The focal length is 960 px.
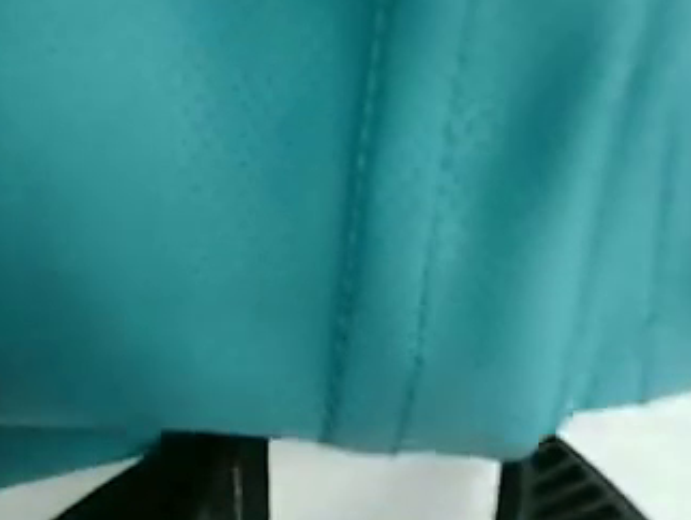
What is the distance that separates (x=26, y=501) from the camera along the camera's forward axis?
13.1 cm

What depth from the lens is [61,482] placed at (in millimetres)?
130

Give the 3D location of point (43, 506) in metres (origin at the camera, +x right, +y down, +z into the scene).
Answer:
(-0.042, 0.034, 0.131)

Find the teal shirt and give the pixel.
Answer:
(215, 112)

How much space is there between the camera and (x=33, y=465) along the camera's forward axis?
12.8 cm

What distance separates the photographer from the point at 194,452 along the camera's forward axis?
0.404ft

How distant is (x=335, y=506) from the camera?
5.32 inches

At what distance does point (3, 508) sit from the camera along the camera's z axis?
0.13m

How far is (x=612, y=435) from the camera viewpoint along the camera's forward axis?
0.13 metres

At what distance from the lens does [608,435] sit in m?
0.13
